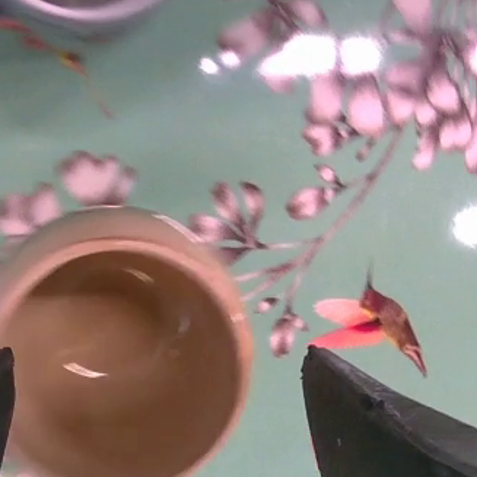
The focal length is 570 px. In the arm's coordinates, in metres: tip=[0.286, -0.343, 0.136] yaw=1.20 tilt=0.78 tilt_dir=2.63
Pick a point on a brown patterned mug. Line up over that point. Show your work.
Brown patterned mug: pixel (120, 315)
Where the gripper would land: (127, 305)
Error right in the image ~ -0.004 m
Error up in the image ~ -0.005 m
Image right, in the arm's axes = (cos(yaw), sin(yaw)) = (cos(1.20), sin(1.20)) = (0.362, 0.932)
Image up, in the arm's axes = (-sin(yaw), cos(yaw)) = (-0.932, 0.362)
Move = error right * image right + error up * image up = -0.004 * (0.362, 0.932) + (-0.005) * (-0.932, 0.362) = (0.003, -0.006) m
Target = tip + move = (0.286, -0.343) + (0.003, -0.006) = (0.289, -0.349) m
Length of the move = sqrt(0.003**2 + (-0.006)**2) = 0.007 m
Lined up already (within 0.02 m)? 0.007 < 0.02, so yes
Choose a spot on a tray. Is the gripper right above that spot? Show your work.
Tray: pixel (425, 177)
Where the gripper would land: (127, 305)
Error right in the image ~ 0.146 m
Error up in the image ~ 0.060 m
Image right, in the arm's axes = (cos(yaw), sin(yaw)) = (cos(1.20), sin(1.20)) = (0.362, 0.932)
Image up, in the arm's axes = (-sin(yaw), cos(yaw)) = (-0.932, 0.362)
Move = error right * image right + error up * image up = 0.146 * (0.362, 0.932) + 0.060 * (-0.932, 0.362) = (-0.003, 0.158) m
Target = tip + move = (0.286, -0.343) + (-0.003, 0.158) = (0.283, -0.185) m
Length of the move = sqrt((-0.003)**2 + 0.158**2) = 0.158 m
Lined up (within 0.02 m)? 0.158 >= 0.02, so no
